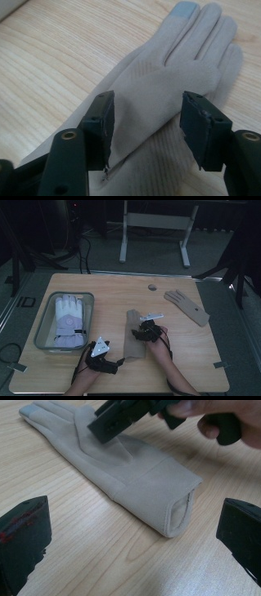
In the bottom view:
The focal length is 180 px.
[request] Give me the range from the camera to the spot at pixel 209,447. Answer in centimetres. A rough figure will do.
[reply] 25
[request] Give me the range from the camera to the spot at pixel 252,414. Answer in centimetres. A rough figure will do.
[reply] 15
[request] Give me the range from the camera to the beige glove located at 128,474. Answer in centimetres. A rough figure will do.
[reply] 18
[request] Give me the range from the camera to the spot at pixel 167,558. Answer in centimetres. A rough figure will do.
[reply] 13
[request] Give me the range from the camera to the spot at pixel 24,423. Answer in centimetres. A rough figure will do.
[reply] 22
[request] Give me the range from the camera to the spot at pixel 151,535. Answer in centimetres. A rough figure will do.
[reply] 14
